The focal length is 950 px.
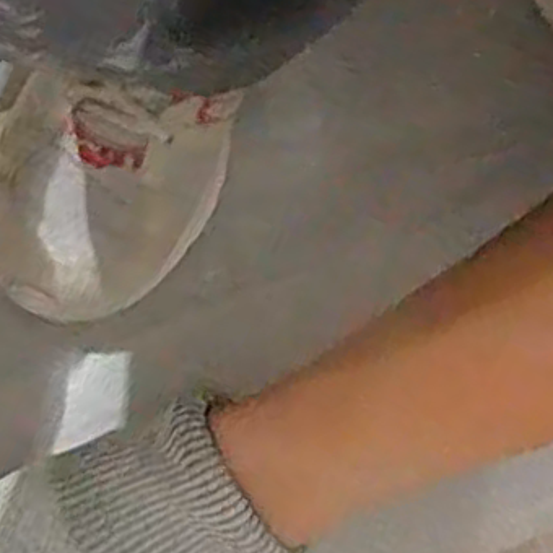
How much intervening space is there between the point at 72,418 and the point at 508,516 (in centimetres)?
19.5

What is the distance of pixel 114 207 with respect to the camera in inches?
17.08

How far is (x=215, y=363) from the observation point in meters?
0.454

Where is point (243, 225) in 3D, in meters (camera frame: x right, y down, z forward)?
(-0.017, -0.026, 0.484)

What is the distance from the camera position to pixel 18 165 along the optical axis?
1.459 feet

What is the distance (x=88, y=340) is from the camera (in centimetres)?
44.9

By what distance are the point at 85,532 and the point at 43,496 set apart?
0.86 inches

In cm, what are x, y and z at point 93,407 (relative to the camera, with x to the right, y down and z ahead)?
(-8.5, 6.1, 43.7)

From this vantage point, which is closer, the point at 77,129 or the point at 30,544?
the point at 30,544

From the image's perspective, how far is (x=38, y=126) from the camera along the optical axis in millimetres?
447

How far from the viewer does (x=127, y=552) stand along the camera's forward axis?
0.316 metres

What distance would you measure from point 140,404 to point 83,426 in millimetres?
28

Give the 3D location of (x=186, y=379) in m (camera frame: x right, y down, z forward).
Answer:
(-0.043, 0.048, 0.447)

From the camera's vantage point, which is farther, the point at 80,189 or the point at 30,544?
the point at 80,189

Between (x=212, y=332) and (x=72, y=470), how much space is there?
0.463 ft

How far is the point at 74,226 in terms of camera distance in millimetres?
428

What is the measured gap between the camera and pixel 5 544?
320 millimetres

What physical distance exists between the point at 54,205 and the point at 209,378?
10.8 cm

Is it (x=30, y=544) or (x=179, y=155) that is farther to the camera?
(x=179, y=155)

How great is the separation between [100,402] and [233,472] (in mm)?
138

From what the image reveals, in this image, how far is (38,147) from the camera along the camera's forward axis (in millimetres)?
443
